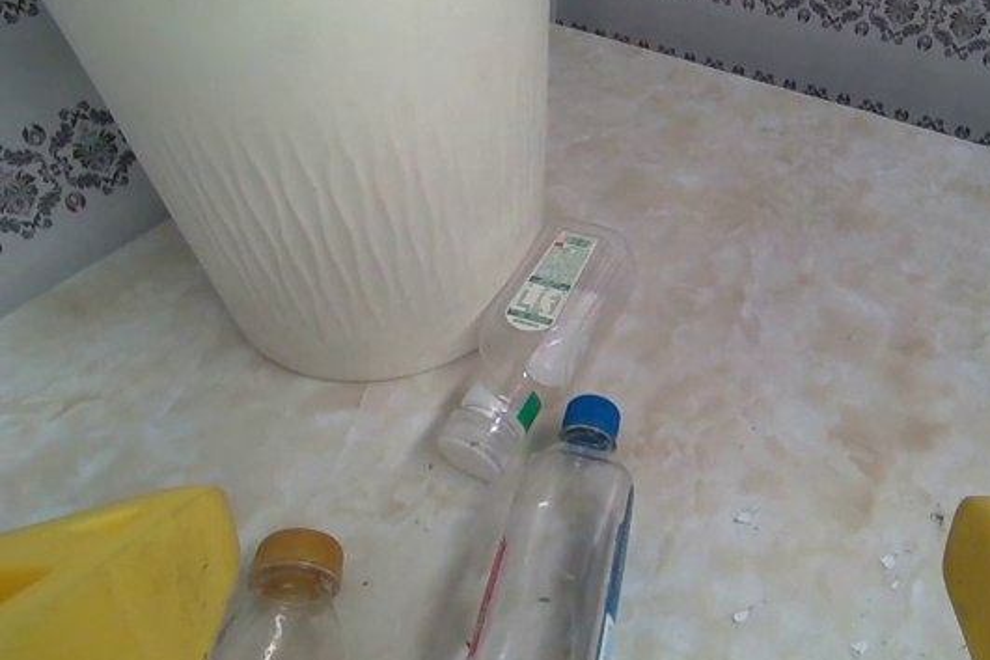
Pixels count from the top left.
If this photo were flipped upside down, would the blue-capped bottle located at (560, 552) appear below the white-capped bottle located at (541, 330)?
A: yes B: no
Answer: B
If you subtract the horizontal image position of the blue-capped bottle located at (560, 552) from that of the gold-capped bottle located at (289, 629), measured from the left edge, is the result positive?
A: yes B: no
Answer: B
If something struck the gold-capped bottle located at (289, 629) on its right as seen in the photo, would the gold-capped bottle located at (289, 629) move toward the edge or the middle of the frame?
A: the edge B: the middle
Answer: A
